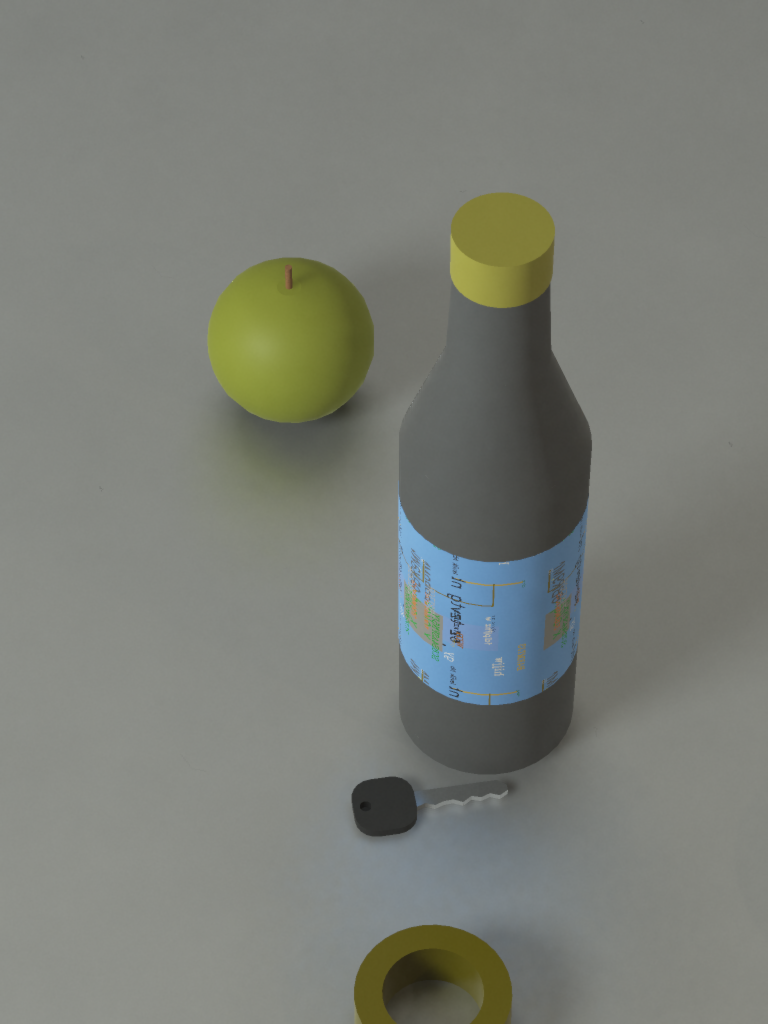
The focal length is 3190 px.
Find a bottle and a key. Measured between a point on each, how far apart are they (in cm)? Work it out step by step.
Bottle: at (492, 508), depth ≈ 96.8 cm
Key: at (405, 802), depth ≈ 106.5 cm
Difference in the image plane ≈ 10.1 cm
Depth difference = 106.5 - 96.8 = 9.7 cm
Total distance = sqrt(difference in the image plane^2 + depth difference^2) = sqrt(10.1^2 + 9.7^2) = 14.0 cm
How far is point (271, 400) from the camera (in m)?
1.15
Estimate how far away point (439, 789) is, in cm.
106.9
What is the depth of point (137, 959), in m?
1.03
